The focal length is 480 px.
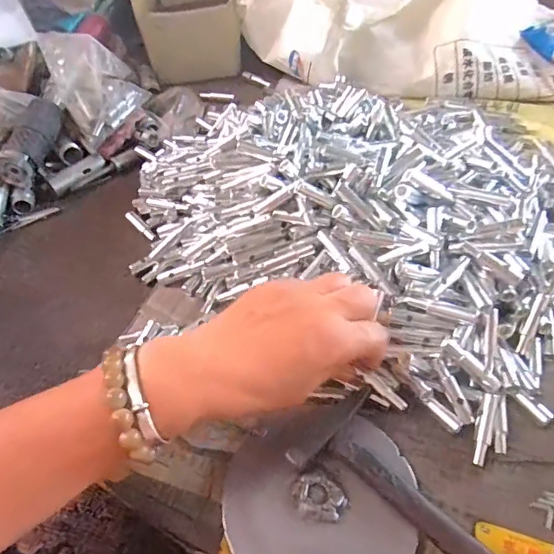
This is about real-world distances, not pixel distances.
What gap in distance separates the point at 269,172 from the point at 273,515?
0.921 feet

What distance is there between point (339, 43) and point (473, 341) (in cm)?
41.4

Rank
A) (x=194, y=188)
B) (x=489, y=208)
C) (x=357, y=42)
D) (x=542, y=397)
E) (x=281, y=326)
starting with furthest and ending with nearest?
1. (x=357, y=42)
2. (x=194, y=188)
3. (x=489, y=208)
4. (x=542, y=397)
5. (x=281, y=326)

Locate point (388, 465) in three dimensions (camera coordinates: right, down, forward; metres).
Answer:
(0.076, 0.128, 0.324)

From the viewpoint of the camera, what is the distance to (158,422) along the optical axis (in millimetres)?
268

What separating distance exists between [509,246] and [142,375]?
299 mm

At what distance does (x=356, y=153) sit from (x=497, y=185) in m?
0.132

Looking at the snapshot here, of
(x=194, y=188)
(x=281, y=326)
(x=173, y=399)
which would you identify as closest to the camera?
(x=173, y=399)

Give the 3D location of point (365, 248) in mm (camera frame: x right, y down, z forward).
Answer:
(74, -24, 402)

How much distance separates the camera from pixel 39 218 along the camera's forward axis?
0.530m

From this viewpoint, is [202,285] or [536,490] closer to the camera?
[536,490]

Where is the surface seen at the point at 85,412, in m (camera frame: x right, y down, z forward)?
(-0.108, 0.077, 0.265)

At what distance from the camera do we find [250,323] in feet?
1.016

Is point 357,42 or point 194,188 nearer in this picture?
point 194,188

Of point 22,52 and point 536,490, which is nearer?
point 536,490

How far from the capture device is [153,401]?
0.875ft

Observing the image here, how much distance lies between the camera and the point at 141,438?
0.266 m

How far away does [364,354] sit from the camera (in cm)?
31.9

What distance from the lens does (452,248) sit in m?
0.396

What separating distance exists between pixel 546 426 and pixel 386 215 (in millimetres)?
199

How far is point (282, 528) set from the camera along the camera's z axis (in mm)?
303

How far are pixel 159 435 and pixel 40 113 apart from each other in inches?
17.12

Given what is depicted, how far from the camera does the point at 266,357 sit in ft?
0.975
